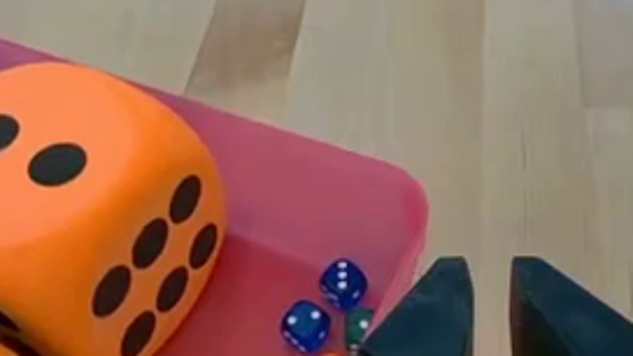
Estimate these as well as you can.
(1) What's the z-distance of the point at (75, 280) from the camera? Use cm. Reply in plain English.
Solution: The estimated depth of the point at (75, 280) from the camera is 21.8 centimetres.
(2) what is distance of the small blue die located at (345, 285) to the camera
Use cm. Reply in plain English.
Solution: The small blue die located at (345, 285) is at a depth of 27.5 centimetres.
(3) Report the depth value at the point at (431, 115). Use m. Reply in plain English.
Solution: Seen from the camera, the point at (431, 115) lies at a depth of 0.340 metres.
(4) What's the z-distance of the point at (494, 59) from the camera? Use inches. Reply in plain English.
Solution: The estimated depth of the point at (494, 59) from the camera is 14.1 inches.
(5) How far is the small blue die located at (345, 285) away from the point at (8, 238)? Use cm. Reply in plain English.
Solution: The small blue die located at (345, 285) and the point at (8, 238) sit about 11.4 centimetres from each other.
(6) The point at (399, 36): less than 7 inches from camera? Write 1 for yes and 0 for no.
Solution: 0
